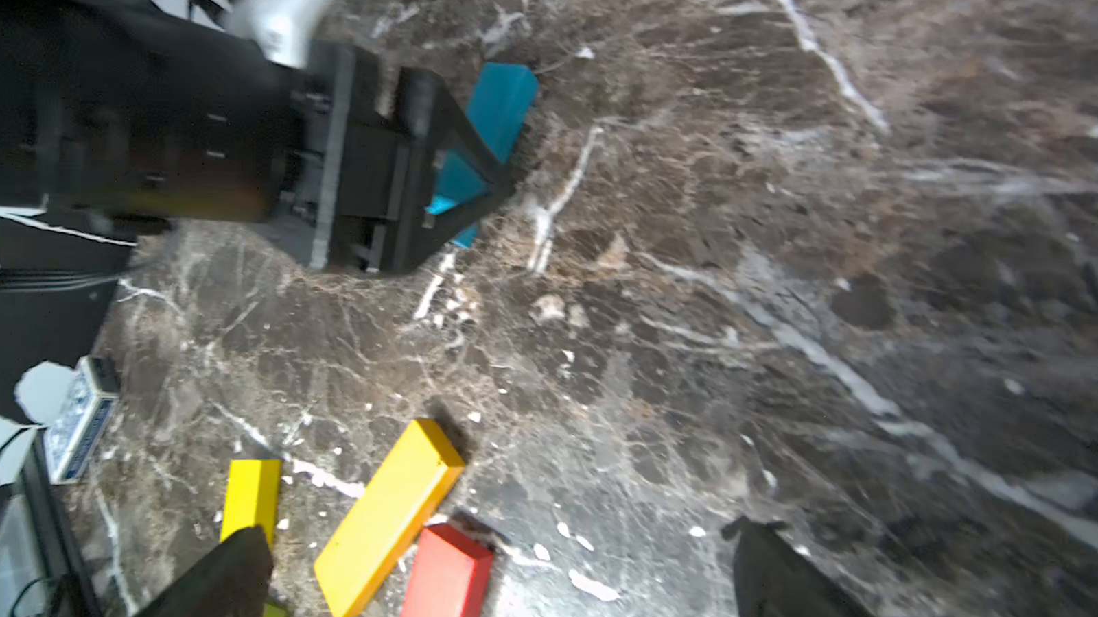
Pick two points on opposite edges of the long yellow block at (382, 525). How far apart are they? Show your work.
Physical size ≈ 9.4 cm
Endpoints: (328, 604), (445, 434)
Size in pixels = √((445 − 328)² + (604 − 434)²) = 206 px
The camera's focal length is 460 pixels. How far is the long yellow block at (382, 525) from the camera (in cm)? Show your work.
Depth = focal length × physical size ÷ size in pixels = 460 × 9.4 ÷ 206 = 21.0 cm
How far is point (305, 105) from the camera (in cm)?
14.6
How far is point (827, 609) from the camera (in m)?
0.069
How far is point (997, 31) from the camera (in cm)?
14.6
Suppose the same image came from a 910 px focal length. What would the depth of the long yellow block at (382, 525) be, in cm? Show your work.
Depth = focal length × physical size ÷ size in pixels = 910 × 9.4 ÷ 206 = 41.5 cm
